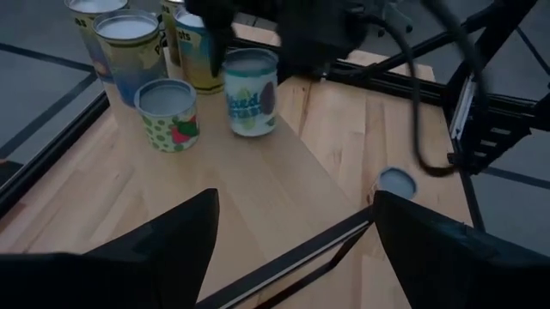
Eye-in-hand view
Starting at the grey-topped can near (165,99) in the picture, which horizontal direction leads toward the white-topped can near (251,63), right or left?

right

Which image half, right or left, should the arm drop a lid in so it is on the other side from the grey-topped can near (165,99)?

right

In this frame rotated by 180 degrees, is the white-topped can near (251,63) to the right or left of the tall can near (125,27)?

left

